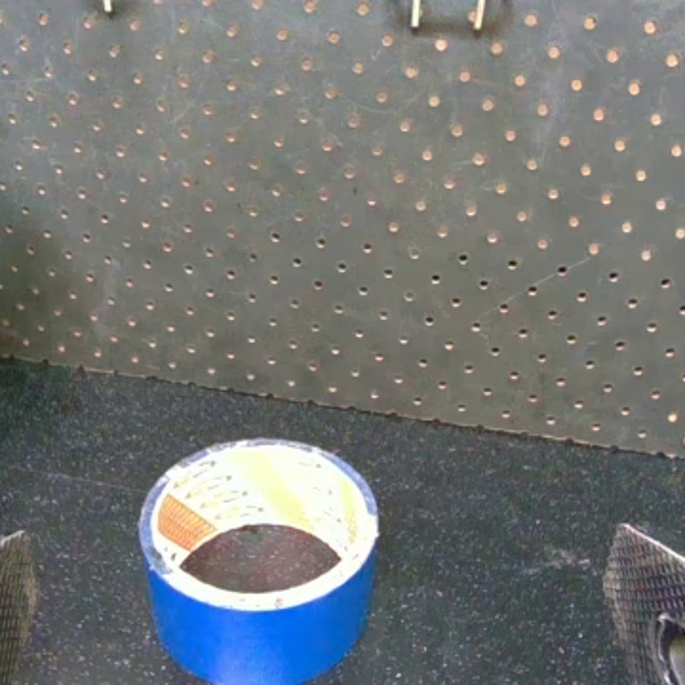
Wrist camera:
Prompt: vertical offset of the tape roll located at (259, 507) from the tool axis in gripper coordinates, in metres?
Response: Move the gripper 0.13 m down.

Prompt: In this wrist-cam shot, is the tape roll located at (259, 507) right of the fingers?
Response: no

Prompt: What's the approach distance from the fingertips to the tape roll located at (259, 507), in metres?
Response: 0.15 m ahead.

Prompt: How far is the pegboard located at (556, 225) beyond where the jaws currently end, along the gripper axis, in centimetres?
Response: 23 cm in the pointing direction.

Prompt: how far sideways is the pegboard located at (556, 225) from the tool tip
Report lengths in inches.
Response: Estimate: 4 in to the right.

